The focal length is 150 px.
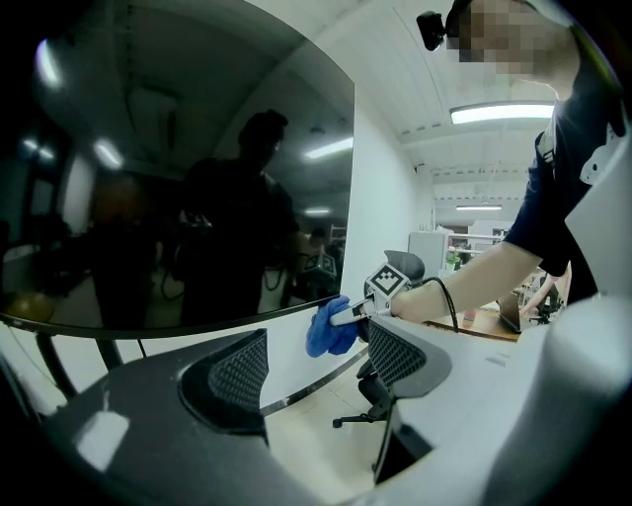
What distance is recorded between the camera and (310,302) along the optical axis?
0.30 m

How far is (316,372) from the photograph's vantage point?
3.026 feet

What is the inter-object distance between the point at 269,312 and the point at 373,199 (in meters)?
1.29

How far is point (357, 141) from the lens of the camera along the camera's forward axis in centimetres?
105.6

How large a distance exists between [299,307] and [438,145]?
2.92 meters

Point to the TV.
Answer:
(178, 198)

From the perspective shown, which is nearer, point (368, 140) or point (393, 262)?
point (393, 262)

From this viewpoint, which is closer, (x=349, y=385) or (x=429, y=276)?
(x=349, y=385)

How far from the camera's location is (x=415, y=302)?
0.25 metres

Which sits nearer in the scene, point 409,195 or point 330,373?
point 330,373

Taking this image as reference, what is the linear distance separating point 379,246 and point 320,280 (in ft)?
4.00

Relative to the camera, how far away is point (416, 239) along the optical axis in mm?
1964

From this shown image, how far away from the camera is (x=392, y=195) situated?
1553 millimetres

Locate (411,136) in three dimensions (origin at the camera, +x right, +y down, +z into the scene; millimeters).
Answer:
(1308, -1599, 1617)

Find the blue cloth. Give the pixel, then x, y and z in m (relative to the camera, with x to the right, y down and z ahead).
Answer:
(330, 329), at (0.024, 0.176, 0.301)

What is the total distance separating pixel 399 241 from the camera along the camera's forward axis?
1768mm

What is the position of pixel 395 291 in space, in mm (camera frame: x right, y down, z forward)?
(151, 84, 271)

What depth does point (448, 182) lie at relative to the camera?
233.5cm

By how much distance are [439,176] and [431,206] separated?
0.91 meters
